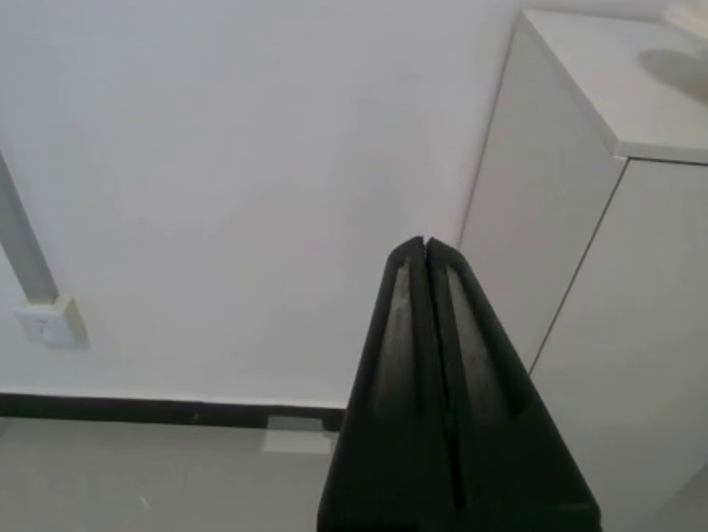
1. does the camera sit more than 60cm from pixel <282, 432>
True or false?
true
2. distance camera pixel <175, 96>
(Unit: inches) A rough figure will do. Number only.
22
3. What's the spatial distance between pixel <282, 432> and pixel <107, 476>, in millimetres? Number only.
285
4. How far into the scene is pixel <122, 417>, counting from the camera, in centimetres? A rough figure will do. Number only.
92
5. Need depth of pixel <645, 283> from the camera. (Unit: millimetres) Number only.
338
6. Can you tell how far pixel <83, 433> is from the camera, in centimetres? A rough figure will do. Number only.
91
